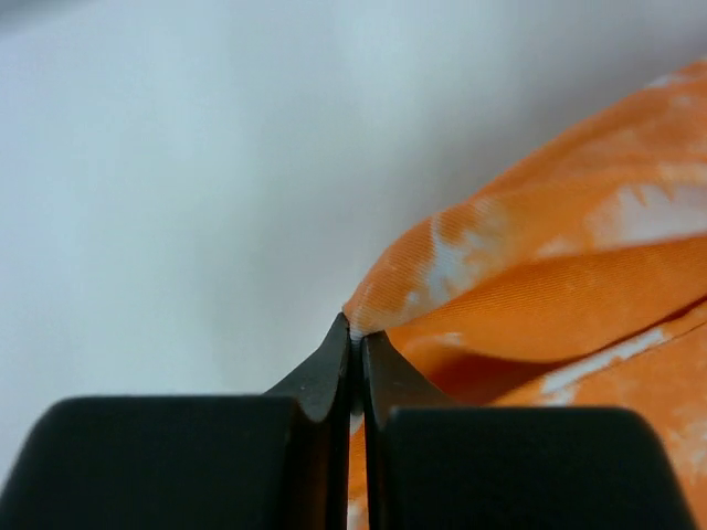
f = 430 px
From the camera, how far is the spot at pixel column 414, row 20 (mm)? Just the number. 226
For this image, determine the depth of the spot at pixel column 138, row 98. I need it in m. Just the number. 0.265
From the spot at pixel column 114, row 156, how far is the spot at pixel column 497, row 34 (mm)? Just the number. 236
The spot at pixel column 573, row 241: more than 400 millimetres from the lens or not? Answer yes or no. no
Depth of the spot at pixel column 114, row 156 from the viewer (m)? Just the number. 0.270
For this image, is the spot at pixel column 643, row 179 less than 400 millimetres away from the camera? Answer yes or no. yes
